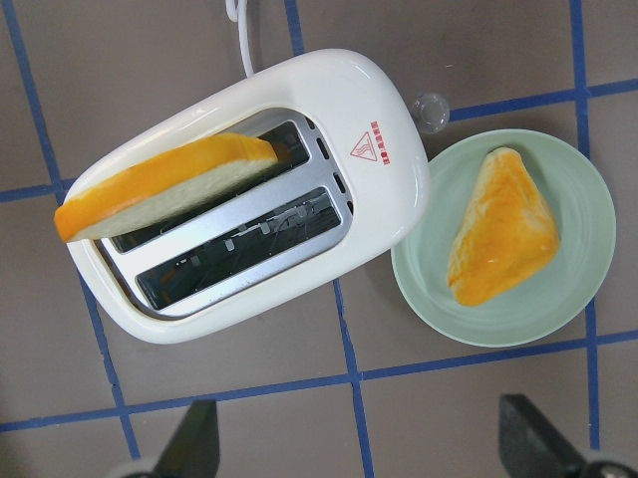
depth from camera for point <178, 105>
A rough figure will do. Tell me briefly.
Answer:
Close to 16 inches.
depth from camera for point <107, 213>
A rough figure will do. Tell me briefly.
Answer:
Close to 8 inches.
depth from camera for point <489, 223>
A rough figure will do. Tell me briefly.
Answer:
Close to 15 inches.
depth from camera for point <531, 405>
A rough figure will do. Tell me briefly.
Answer:
Close to 5 inches.
depth from camera for point <4, 86>
A rough figure will do. Tell me briefly.
Answer:
Close to 16 inches.
depth from camera for point <557, 104>
A rough figure will do. Tell me briefly.
Answer:
Close to 16 inches.
Estimate the camera's range to point <344, 297>. A rough figure will do. Answer in a sentence.
Answer:
It's about 18 inches away.
Tell me the distance between point <107, 213> and point <557, 104>. A rough figure will do. Answer in a sentence.
Answer:
I get 15 inches.
